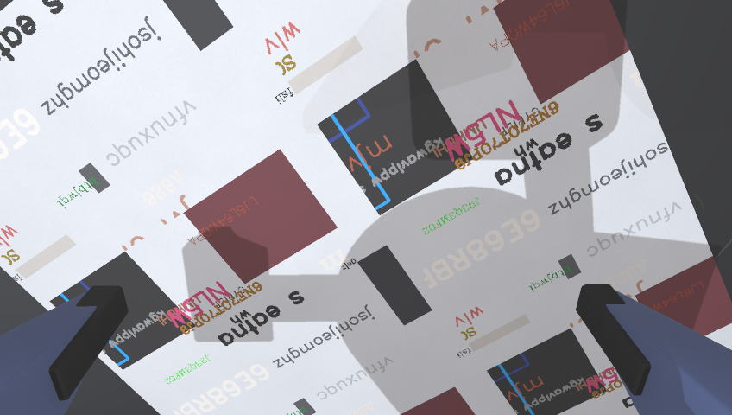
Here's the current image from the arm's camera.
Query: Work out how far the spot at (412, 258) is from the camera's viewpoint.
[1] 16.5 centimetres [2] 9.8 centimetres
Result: 1
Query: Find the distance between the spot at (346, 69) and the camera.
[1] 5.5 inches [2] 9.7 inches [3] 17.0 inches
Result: 1
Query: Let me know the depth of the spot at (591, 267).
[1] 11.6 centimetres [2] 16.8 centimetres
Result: 2
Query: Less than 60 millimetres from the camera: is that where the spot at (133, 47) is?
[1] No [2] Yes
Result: 1
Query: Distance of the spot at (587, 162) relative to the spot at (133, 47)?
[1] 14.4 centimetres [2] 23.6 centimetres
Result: 1
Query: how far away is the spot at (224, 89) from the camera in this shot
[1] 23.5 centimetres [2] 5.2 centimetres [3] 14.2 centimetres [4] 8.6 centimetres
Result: 3
